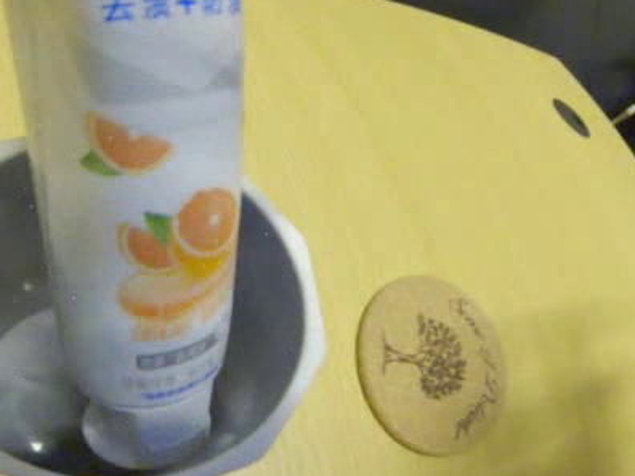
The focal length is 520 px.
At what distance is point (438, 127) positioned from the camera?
0.365m

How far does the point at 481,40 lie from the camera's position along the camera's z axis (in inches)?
20.86

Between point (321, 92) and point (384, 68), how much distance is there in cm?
8.9

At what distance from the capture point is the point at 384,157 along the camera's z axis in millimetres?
312

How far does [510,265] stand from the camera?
320 millimetres

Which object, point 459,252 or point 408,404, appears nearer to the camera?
point 408,404

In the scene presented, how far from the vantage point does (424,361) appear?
0.795 ft

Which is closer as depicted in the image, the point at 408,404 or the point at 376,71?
the point at 408,404

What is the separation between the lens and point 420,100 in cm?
37.7

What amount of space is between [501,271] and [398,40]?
243 millimetres

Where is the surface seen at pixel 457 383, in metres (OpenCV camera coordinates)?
(0.078, 0.079, 0.247)

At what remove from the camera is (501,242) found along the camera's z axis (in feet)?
1.068

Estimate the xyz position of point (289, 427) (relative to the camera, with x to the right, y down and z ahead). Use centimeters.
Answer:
(-0.6, 8.5, 19.5)

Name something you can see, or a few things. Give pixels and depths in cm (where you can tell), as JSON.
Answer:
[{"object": "coaster", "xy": [430, 364], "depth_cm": 24.3}, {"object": "toothpaste", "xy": [129, 74]}]

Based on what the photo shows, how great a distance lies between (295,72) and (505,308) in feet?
0.691

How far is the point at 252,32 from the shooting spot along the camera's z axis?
336mm

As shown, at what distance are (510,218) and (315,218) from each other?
169mm

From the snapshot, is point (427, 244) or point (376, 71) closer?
point (427, 244)
